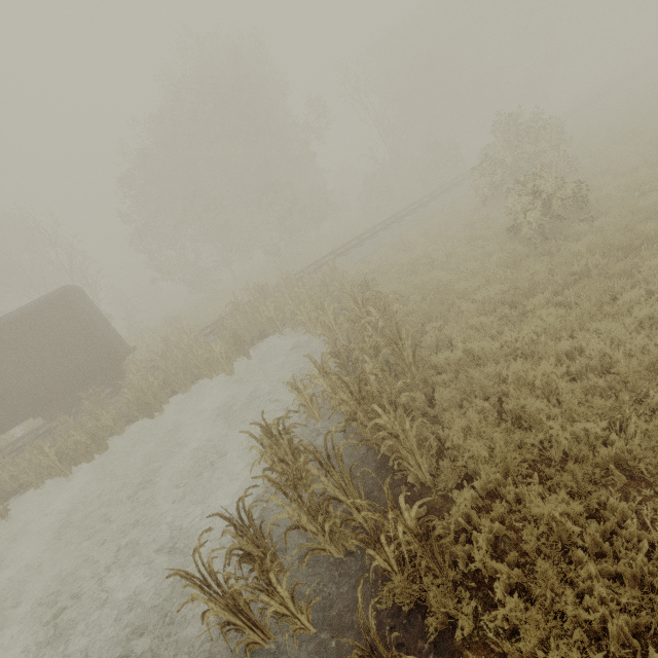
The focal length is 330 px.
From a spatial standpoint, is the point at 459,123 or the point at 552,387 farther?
the point at 459,123

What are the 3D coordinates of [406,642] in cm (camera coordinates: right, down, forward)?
(88, 353, 371)

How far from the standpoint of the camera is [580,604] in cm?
335

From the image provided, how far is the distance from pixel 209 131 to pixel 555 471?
1008 inches

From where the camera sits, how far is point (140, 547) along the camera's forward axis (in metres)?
7.16

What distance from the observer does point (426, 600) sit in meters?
3.75

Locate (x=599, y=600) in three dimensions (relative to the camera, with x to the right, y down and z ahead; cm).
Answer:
(264, 265, 321)

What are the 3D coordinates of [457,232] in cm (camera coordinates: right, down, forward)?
(575, -432, 1479)

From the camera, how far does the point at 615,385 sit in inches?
200

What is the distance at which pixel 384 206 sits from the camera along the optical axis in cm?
2967

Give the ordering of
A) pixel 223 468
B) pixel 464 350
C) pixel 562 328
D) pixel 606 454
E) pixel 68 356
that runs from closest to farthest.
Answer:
pixel 606 454
pixel 562 328
pixel 464 350
pixel 223 468
pixel 68 356

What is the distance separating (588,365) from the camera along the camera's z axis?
554 centimetres

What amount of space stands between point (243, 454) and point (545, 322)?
7530mm

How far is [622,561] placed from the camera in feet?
10.3

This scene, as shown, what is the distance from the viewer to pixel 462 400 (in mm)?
6293

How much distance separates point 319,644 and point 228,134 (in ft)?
79.9

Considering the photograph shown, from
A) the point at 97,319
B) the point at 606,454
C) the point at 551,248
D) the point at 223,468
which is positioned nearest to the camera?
the point at 606,454

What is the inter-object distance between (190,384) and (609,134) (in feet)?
77.5

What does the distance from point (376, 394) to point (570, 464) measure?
251cm

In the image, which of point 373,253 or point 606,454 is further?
point 373,253

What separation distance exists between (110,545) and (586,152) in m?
22.9

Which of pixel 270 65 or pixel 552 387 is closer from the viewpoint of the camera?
pixel 552 387

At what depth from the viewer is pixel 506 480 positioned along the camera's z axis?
472 cm
